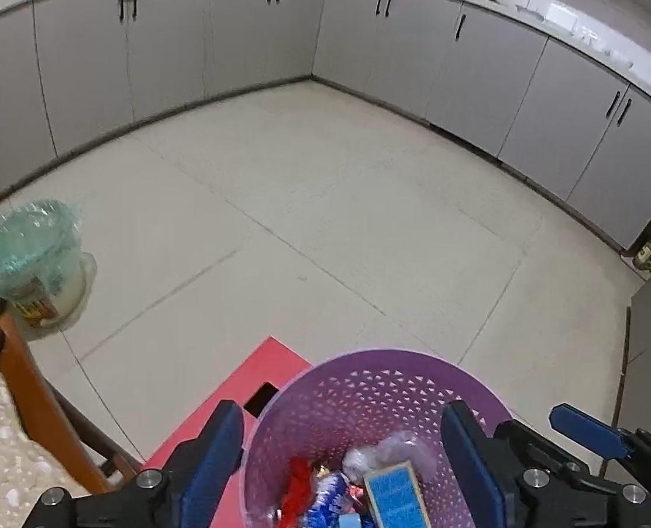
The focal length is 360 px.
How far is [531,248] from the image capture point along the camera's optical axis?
3.762 feet

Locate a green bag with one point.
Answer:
[33, 263]

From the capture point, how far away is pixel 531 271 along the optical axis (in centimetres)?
105.3

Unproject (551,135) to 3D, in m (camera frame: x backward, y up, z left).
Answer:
(-1.295, 0.608, -0.978)

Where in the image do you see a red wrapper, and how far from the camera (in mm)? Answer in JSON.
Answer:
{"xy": [293, 495], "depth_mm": 310}

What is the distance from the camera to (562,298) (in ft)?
3.244

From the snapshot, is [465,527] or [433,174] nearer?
[465,527]

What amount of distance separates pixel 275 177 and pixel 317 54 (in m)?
1.204

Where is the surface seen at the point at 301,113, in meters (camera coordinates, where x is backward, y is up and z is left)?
(-1.631, 0.733, 0.120)

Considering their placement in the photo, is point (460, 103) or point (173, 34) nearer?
point (173, 34)

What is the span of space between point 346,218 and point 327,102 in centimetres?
102.3

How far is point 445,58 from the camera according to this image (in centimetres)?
144.8

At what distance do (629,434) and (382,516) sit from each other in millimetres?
251

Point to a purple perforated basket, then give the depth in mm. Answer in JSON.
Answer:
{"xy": [375, 385], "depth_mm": 299}

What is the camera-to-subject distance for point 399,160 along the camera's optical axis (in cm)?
141.8

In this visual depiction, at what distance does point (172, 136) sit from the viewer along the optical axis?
4.397 ft

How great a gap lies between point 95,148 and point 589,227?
2.210 m

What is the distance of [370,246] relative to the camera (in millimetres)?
1003

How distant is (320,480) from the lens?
334mm

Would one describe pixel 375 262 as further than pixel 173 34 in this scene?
No
